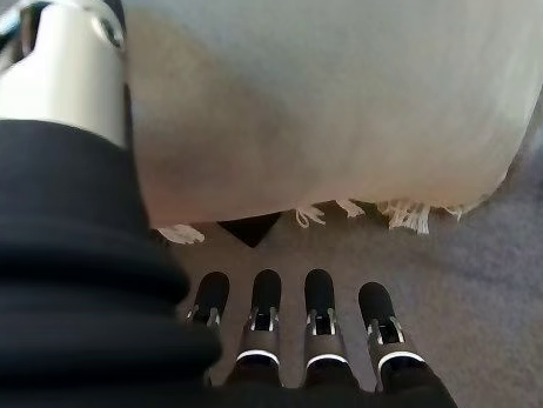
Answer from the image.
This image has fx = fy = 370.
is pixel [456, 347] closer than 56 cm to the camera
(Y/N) Y.
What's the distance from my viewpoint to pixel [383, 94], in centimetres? 15.6 cm.
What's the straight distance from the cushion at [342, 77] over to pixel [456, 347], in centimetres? 33.0 cm.
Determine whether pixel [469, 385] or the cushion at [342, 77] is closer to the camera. The cushion at [342, 77].
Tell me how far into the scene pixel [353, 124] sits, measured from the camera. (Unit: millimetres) 155 mm.
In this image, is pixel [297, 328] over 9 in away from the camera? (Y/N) Y.
